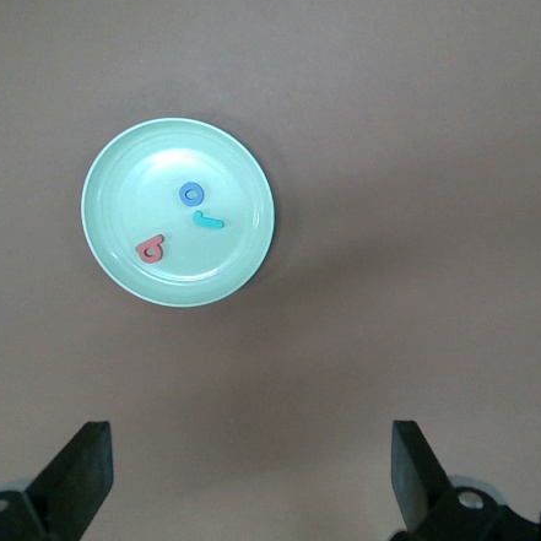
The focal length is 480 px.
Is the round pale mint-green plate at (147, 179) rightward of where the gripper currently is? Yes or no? no
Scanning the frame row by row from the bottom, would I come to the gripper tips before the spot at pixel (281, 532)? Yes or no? no
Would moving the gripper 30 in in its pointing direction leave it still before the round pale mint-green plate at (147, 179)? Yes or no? no
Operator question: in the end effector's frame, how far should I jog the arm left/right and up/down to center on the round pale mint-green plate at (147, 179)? left: 5.2 in, up: 4.3 in
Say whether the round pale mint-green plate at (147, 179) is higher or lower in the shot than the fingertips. higher
